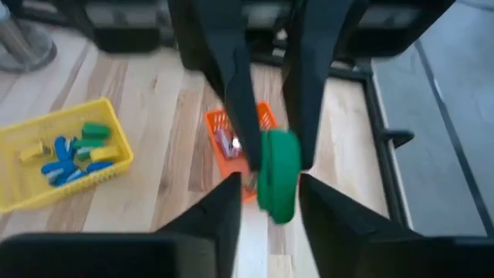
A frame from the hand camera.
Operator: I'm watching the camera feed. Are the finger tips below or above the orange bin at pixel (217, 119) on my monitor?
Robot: below
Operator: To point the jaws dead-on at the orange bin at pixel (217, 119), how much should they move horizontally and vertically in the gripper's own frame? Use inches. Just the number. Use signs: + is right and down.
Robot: [-2.4, 2.3]
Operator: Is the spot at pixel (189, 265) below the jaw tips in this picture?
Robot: yes
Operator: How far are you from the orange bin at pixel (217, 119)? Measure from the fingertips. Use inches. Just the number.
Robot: 12.4
